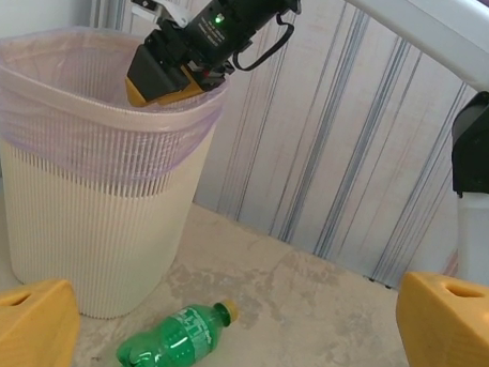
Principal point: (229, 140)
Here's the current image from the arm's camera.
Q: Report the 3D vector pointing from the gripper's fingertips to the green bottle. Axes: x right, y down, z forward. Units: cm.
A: (-8.2, 19.5, 35.1)
